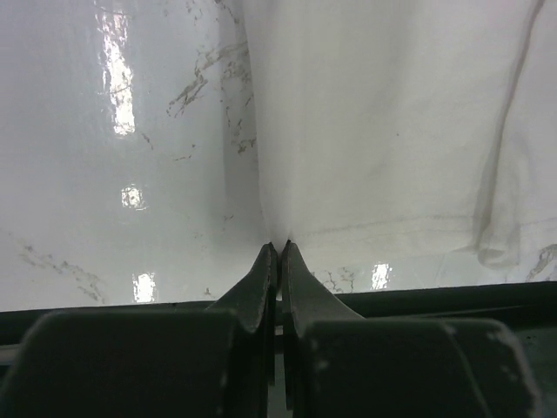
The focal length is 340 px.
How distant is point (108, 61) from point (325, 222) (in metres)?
0.105

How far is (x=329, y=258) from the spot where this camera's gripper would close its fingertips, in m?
0.030

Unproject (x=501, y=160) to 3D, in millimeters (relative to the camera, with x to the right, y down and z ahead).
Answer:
(103, -23, 160)

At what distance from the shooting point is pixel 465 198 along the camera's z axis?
0.165m

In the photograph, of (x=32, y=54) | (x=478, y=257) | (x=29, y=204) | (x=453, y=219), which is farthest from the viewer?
(x=478, y=257)

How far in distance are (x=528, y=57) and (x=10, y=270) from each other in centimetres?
23.1

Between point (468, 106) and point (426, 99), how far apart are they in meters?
0.021

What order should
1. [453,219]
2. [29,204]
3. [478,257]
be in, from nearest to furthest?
[29,204]
[453,219]
[478,257]

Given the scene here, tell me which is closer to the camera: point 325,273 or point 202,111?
point 202,111

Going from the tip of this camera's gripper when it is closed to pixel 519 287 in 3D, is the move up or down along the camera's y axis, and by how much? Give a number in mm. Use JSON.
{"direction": "down", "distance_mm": 30}

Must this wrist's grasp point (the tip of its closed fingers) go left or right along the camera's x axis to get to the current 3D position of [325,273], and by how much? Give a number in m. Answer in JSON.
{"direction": "right", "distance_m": 0.023}

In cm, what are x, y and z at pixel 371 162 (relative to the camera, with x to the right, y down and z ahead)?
(3.8, -2.0, 14.7)

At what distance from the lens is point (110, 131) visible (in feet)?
0.406

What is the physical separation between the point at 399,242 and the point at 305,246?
0.162 ft

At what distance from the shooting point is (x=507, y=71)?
0.140m

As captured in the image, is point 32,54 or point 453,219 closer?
point 32,54

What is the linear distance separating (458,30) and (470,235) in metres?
0.101

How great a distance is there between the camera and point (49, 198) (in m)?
0.130

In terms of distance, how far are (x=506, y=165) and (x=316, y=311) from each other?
5.34 inches

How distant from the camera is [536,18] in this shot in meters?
0.132

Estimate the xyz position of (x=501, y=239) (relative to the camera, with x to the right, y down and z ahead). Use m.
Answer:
(0.120, 0.016, 0.186)

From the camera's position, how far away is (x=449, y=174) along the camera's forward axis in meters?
0.157

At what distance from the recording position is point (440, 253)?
0.597 ft

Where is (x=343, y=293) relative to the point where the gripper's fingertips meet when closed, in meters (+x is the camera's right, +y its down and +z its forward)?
(0.034, 0.027, 0.035)

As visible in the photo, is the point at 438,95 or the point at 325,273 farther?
the point at 325,273

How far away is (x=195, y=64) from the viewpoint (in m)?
0.119

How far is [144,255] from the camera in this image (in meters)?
0.149
